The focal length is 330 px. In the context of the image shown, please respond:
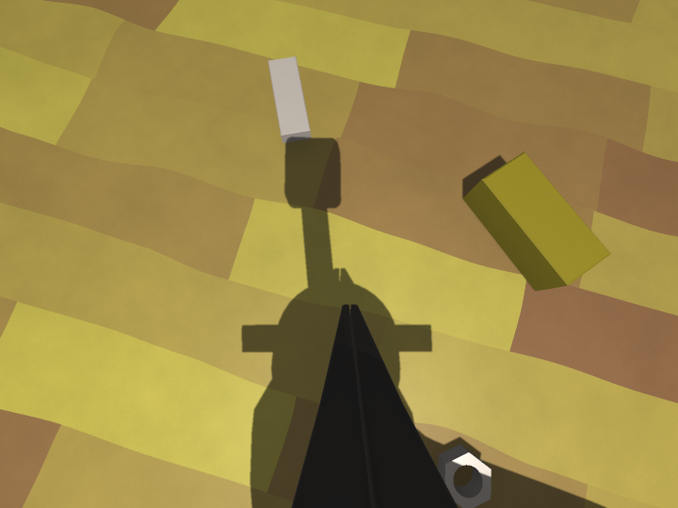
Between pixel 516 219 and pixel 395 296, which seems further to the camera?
pixel 395 296

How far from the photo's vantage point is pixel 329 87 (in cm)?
25.2

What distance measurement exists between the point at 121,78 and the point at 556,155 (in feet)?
1.086

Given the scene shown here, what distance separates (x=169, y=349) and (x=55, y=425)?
7.8 cm

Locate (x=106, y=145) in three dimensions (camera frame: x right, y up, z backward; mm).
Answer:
(-169, 79, -241)

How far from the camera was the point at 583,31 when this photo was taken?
0.869ft

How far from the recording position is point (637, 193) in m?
0.236

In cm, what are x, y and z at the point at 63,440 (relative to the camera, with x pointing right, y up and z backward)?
(-16.6, -11.3, -20.0)

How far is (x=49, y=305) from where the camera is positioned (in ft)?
0.711

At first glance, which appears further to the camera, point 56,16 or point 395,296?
point 56,16

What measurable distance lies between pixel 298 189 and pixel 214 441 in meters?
0.169

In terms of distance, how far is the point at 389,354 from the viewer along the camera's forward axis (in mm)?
212

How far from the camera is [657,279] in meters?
0.223

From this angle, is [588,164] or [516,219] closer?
[516,219]

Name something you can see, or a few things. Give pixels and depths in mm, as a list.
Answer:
- block [535,225]: 196 mm
- nut [476,483]: 191 mm

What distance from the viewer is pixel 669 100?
0.828 ft

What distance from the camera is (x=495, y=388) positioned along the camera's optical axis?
0.683 ft

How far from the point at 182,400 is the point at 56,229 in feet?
0.480
